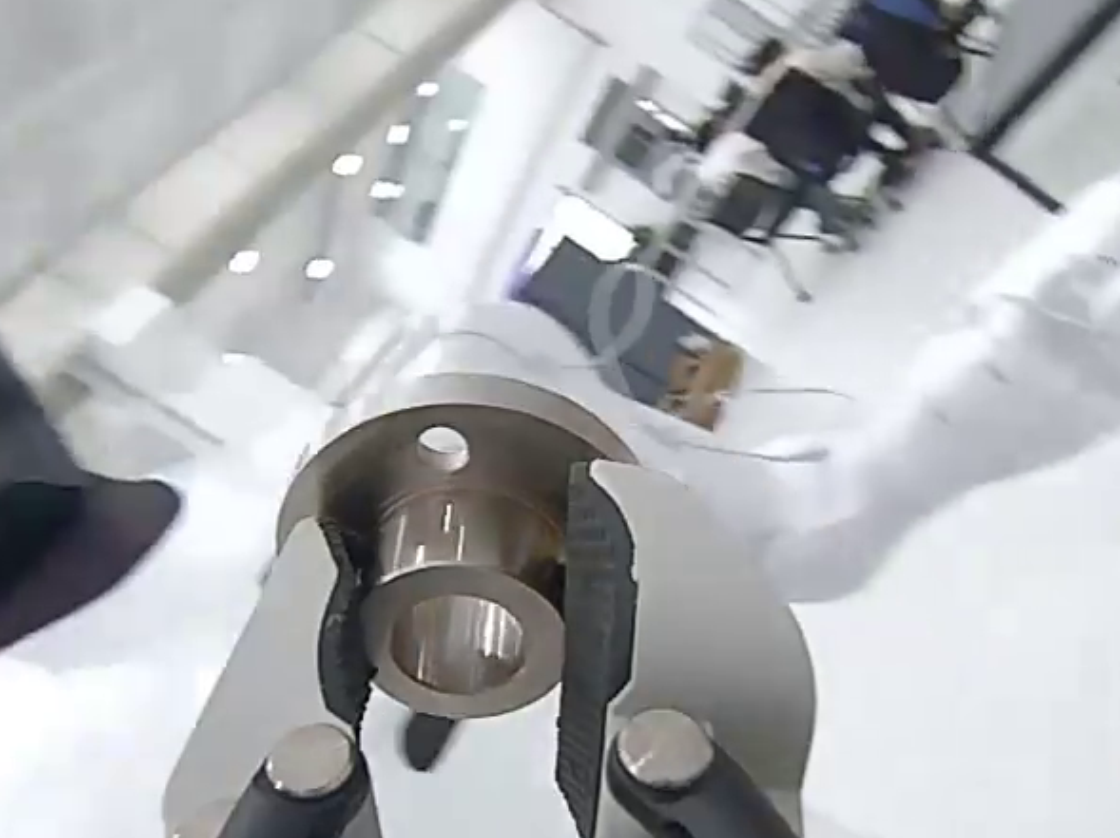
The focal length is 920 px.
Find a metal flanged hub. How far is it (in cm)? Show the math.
Pixel: (451, 489)
Edges: (387, 693), (491, 377)
Size in the image = √((491 − 387)² + (693 − 377)²) = 333 px
Physical size ≈ 4.9 cm
Depth = focal length × physical size / size in the image = 920 × 4.9 / 333 = 13.5 cm
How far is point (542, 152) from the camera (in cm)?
681.1
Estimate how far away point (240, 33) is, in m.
5.781
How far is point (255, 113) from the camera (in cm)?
605.2
